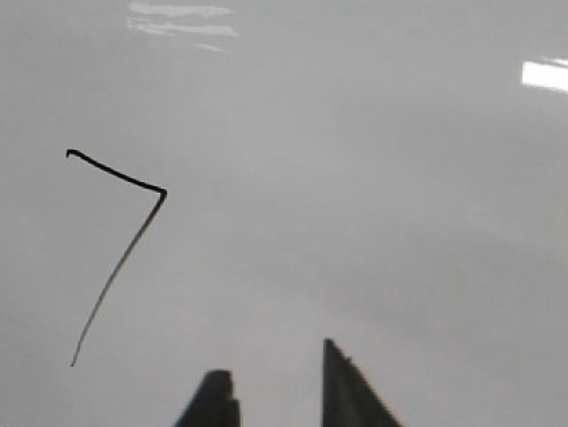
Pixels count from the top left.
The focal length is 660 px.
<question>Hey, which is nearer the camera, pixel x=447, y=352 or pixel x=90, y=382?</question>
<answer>pixel x=447, y=352</answer>
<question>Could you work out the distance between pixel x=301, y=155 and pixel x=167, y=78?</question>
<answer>9.8cm</answer>
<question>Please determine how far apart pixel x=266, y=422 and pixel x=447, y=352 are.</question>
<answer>12.6cm</answer>
